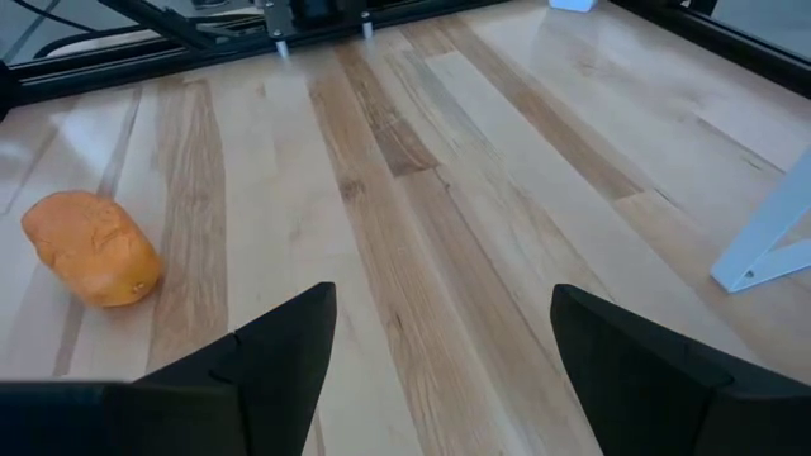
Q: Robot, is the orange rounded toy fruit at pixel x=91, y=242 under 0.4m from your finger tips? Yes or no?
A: yes
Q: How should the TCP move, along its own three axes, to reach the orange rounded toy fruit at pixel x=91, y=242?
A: left by 0.188m, down by 0.030m and forward by 0.117m
